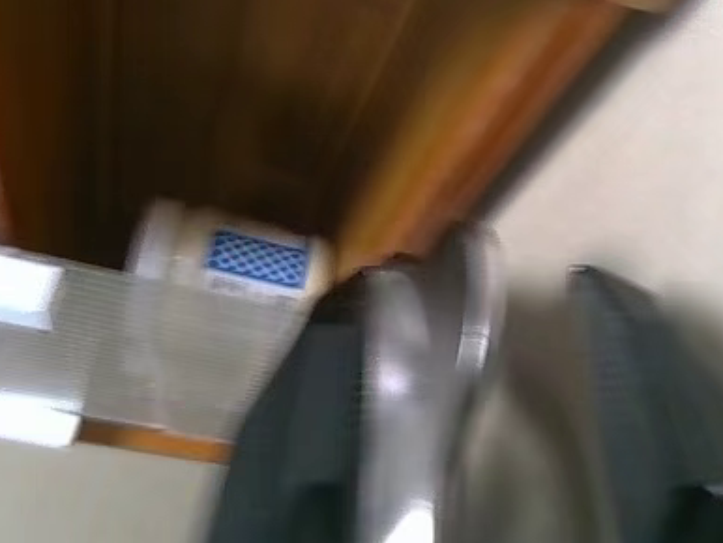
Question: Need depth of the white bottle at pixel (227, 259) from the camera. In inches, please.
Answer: Close to 15.4 in.

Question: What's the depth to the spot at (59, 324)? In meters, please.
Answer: Its depth is about 0.365 m.

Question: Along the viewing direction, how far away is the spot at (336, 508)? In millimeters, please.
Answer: The depth is 74 mm.

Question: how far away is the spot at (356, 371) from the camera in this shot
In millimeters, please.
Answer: Its depth is about 88 mm.

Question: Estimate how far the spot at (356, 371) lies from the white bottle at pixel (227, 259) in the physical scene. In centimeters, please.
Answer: Looks like 31.1 cm.

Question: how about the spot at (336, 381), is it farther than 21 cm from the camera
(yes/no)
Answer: no

